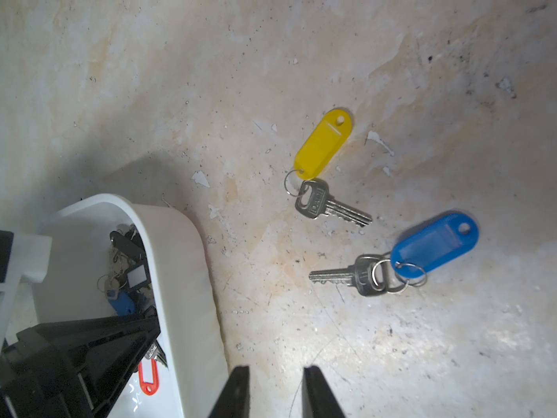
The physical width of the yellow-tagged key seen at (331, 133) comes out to 2.1 cm.
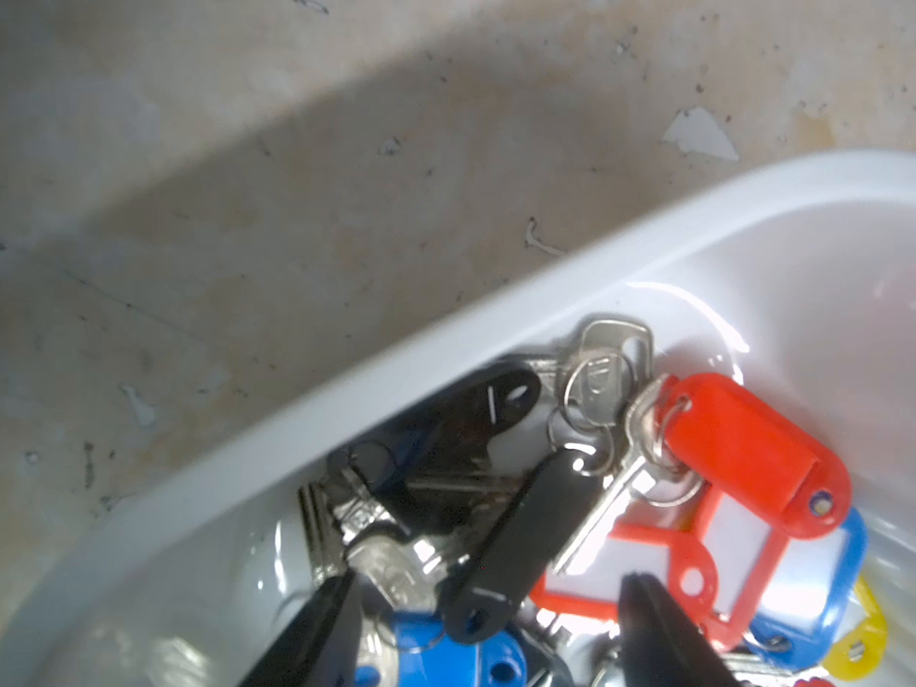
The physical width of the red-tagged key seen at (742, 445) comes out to 2.2 cm.
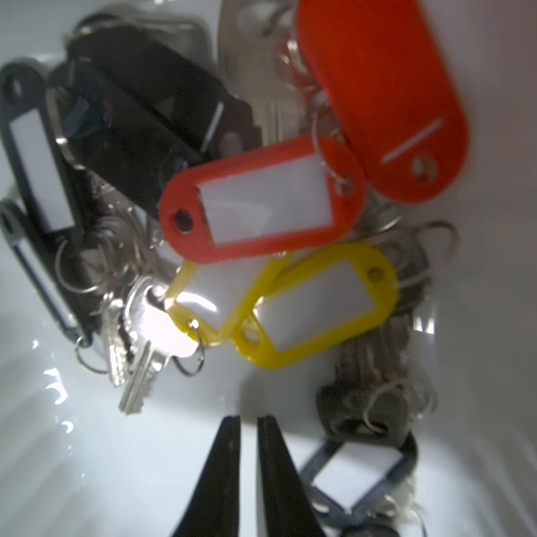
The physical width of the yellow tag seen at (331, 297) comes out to 2.3 cm.
